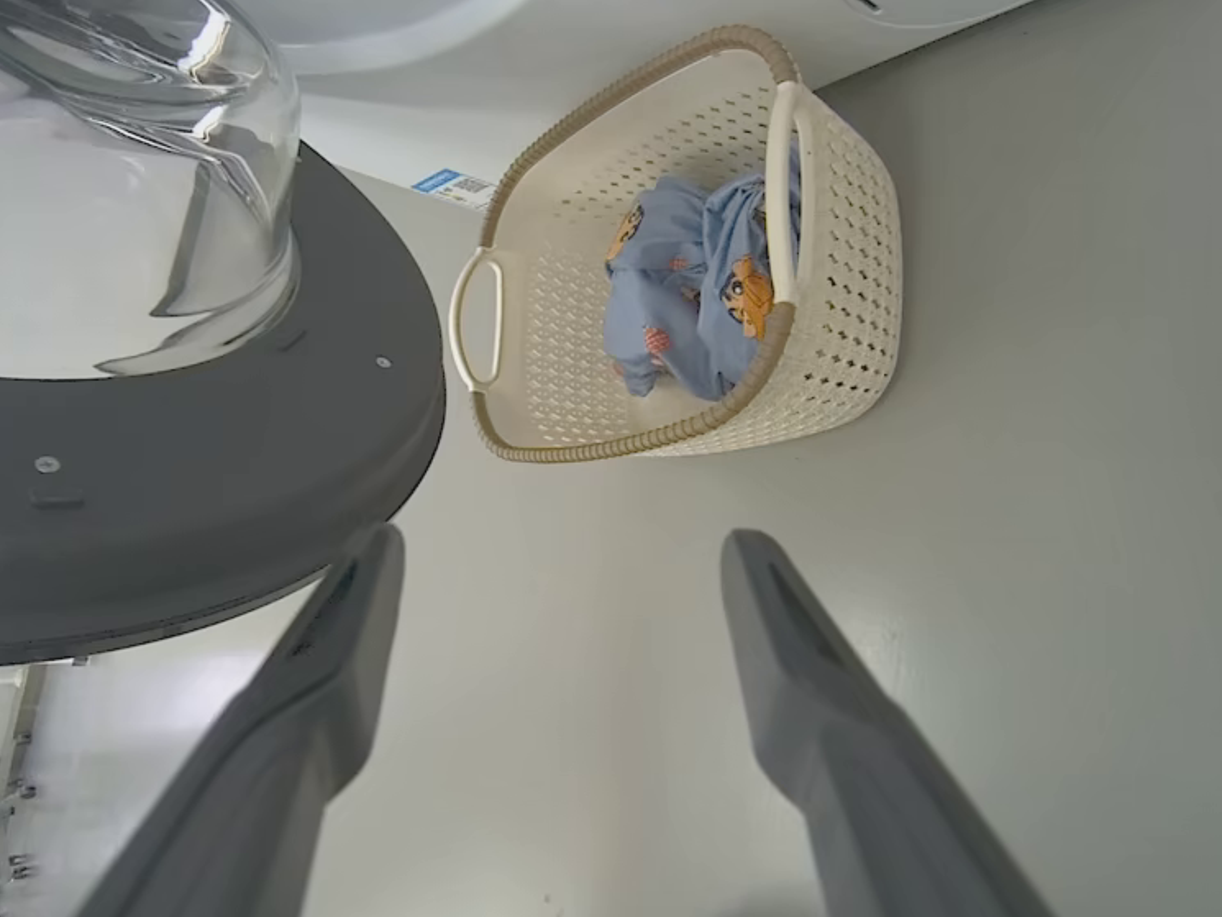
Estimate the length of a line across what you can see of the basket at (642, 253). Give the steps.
Physical size: about 30.4 cm
Edge pixels: (452, 288), (896, 208)
Size in pixels = sqrt((896 - 452)^2 + (288 - 208)^2) = 451 px
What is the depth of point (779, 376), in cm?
38.7
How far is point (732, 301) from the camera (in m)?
0.458
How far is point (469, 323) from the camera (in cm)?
59.9
